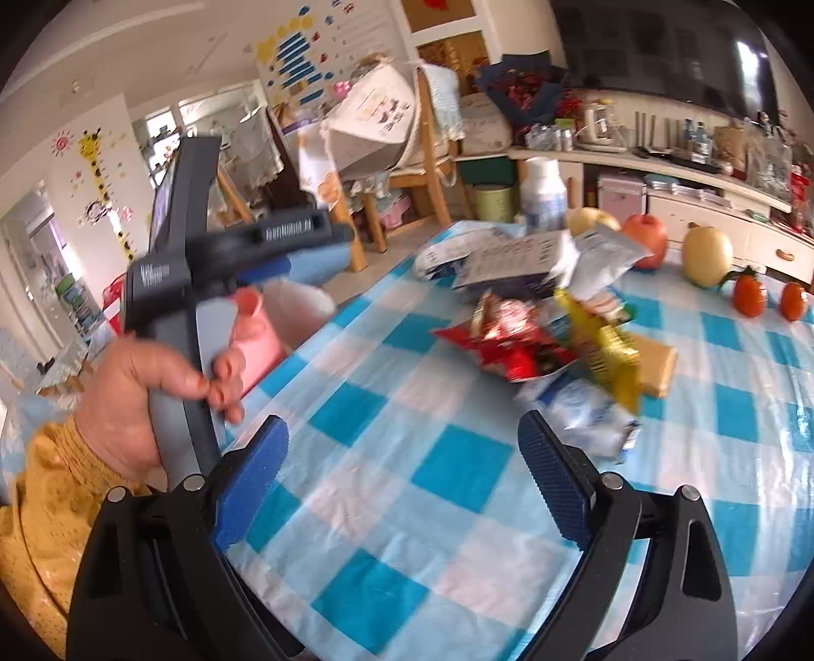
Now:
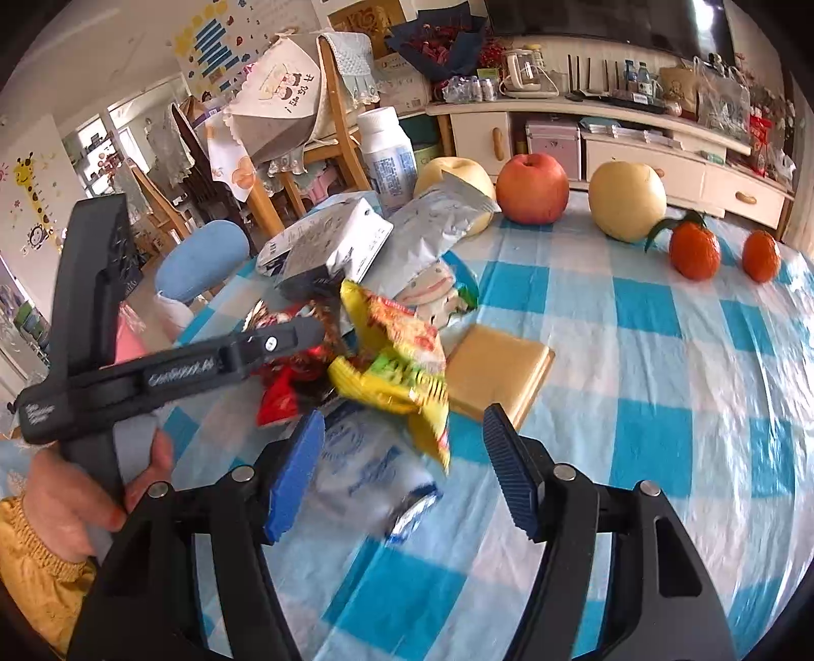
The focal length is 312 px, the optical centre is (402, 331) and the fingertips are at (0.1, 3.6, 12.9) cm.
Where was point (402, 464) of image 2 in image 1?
[617, 410]
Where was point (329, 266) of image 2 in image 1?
[550, 275]
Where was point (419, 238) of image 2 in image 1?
[602, 267]
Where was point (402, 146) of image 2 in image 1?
[561, 193]
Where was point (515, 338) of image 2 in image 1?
[655, 341]
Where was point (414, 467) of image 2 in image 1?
[623, 411]
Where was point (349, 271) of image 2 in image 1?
[561, 282]
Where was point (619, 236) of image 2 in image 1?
[700, 283]
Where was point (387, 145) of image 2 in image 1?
[551, 190]
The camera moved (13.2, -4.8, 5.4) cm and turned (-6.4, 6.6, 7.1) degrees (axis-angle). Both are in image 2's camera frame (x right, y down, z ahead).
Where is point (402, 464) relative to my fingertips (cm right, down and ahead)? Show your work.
Same point in image 1: (617, 410)
Lens distortion: too large to triangulate
Depth ≈ 14.1 cm
Right of the camera ≈ 0.0 cm
Down from the camera ≈ 6.4 cm
Offset = (right, down, depth) − fingertips = (0.0, 6.4, 14.1) − (0.1, 3.6, 12.9) = (-0.1, 2.8, 1.2) cm
Would closing now pinch that exact spot? no
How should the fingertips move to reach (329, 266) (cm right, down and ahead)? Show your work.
Same point in image 1: (550, 275)
Lens distortion: too large to triangulate
Depth ≈ 18.4 cm
Right of the camera ≈ -4.4 cm
Down from the camera ≈ -4.0 cm
Offset = (right, down, depth) − fingertips = (-4.4, -4.0, 18.4) − (0.1, 3.6, 12.9) = (-4.5, -7.6, 5.5) cm
Would closing now pinch that exact spot? no
